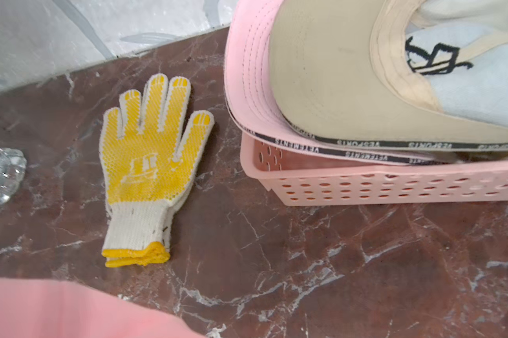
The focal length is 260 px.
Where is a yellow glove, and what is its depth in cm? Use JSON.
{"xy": [150, 159], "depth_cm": 31.2}
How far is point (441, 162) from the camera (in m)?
0.156
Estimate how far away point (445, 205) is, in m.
0.224
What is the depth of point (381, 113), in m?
0.167
